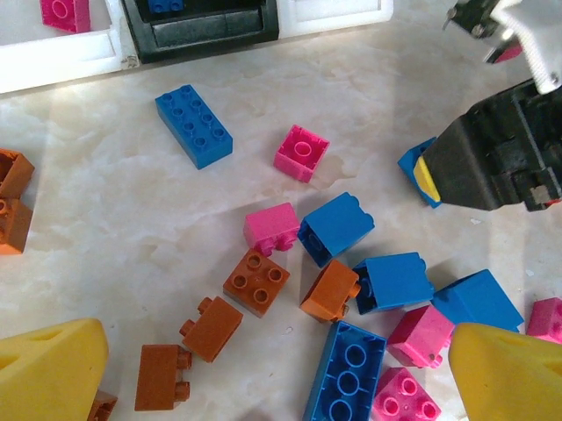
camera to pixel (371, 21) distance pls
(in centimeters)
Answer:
Somewhere near 33.0 cm.
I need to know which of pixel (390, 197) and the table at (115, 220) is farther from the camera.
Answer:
pixel (390, 197)
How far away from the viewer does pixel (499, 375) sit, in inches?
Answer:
The camera is 3.0 in from pixel (499, 375).
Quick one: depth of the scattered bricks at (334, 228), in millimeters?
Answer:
228 mm from the camera.
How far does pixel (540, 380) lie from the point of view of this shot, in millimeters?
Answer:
Pixel (540, 380) sits about 64 mm away.
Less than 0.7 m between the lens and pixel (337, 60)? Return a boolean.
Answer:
True
